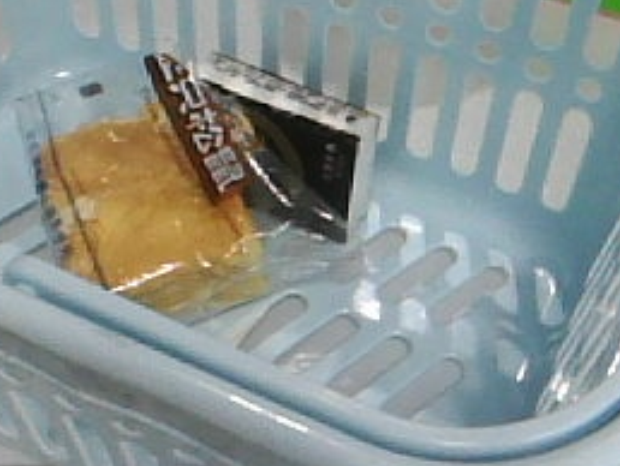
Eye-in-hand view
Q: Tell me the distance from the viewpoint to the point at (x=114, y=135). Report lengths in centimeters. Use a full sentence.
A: The range from the camera to the point at (x=114, y=135) is 43.2 centimeters.
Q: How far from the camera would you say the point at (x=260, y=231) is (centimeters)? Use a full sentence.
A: From the viewpoint of this photo, the point at (x=260, y=231) is 43.1 centimeters away.
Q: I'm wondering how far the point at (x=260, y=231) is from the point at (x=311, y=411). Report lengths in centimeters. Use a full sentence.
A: A string stretched from the point at (x=311, y=411) to the point at (x=260, y=231) would measure 20.4 centimeters.
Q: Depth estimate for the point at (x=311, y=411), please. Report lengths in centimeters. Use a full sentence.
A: The point at (x=311, y=411) lies at roughly 23.1 centimeters from the camera.
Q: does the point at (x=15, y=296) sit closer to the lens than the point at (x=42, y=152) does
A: yes
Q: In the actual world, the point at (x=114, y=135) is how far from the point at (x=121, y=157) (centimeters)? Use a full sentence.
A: From the point at (x=114, y=135) to the point at (x=121, y=157) it is 0.9 centimeters.
